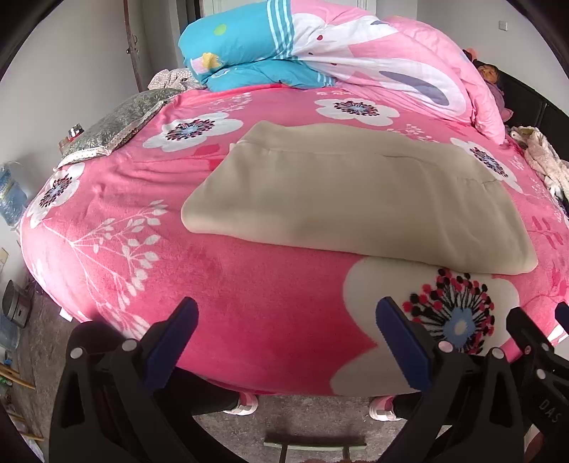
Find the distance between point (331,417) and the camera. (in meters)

About 0.472 meters.

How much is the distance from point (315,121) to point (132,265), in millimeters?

About 458 millimeters.

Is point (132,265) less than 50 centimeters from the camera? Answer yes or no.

Yes.

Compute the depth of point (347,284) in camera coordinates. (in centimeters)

About 18.9 centimeters.

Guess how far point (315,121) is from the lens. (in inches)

About 17.6 inches.

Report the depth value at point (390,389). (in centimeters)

About 15.7 centimeters.

